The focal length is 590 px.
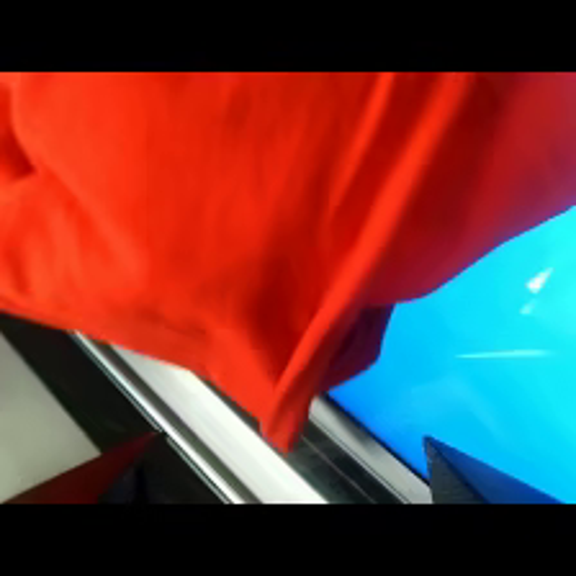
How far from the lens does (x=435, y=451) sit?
0.494 ft

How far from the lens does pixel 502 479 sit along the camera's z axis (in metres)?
0.129

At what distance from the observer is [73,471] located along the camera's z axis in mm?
130

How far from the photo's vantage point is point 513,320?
0.208 metres

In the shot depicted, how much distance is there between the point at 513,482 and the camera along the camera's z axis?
0.128 meters

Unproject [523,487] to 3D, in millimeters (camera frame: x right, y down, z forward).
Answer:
(58, 35, 125)

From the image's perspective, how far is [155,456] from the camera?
155 mm

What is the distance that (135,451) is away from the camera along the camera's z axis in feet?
0.474

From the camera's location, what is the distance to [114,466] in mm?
134

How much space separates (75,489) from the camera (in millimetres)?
119
